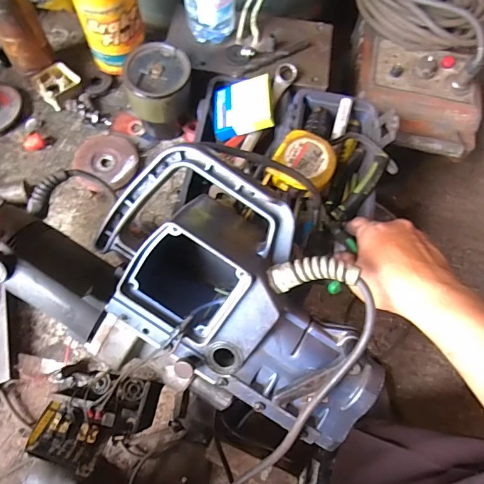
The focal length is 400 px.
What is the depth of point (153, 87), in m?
0.507
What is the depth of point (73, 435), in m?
0.451
